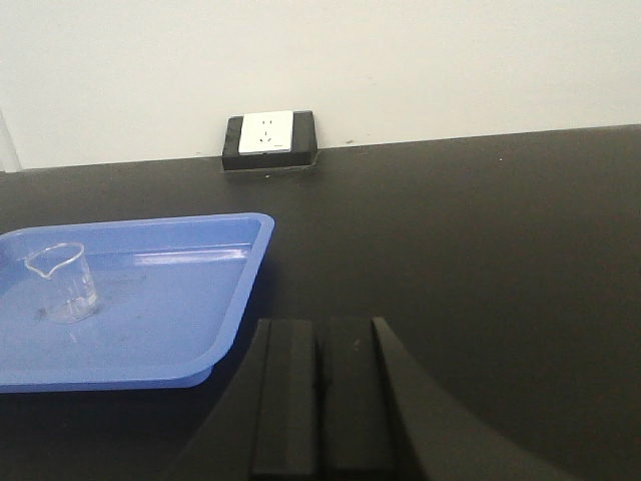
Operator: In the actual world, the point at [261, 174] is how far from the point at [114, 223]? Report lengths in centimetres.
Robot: about 23.3 cm
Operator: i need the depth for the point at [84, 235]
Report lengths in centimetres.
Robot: about 55.8 cm
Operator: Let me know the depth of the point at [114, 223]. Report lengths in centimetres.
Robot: about 55.8 cm
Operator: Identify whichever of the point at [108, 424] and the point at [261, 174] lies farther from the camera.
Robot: the point at [261, 174]
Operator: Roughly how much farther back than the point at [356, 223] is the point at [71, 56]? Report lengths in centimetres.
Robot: about 29.5 cm
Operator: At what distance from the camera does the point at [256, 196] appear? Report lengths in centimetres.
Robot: about 65.9 cm
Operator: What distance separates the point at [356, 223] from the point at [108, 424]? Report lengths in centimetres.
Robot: about 31.8 cm
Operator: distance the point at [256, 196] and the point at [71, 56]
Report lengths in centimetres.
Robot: about 45.9 cm
